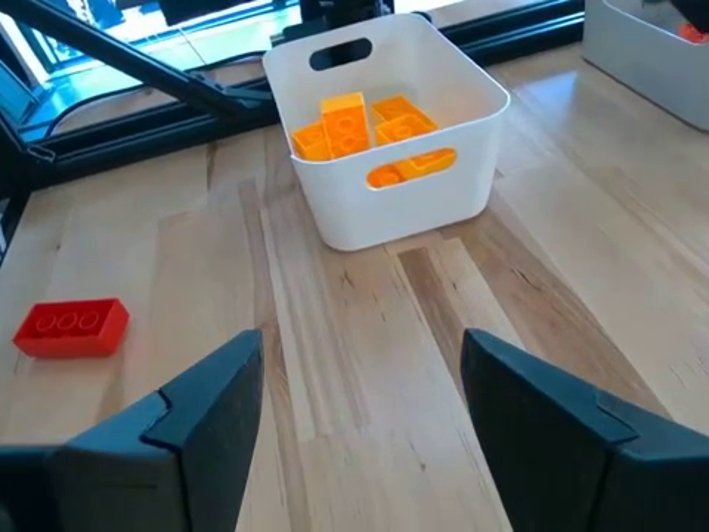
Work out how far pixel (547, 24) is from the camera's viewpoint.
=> 0.504 m
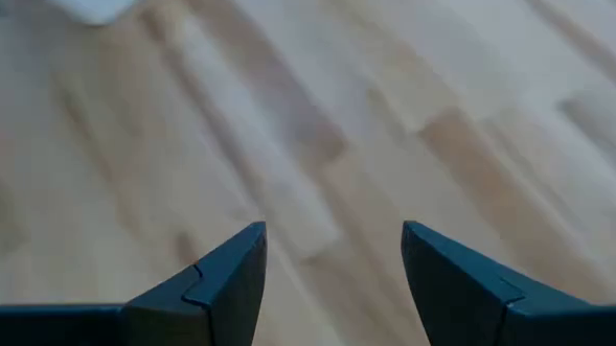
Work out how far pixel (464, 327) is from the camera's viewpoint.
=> 0.072 m
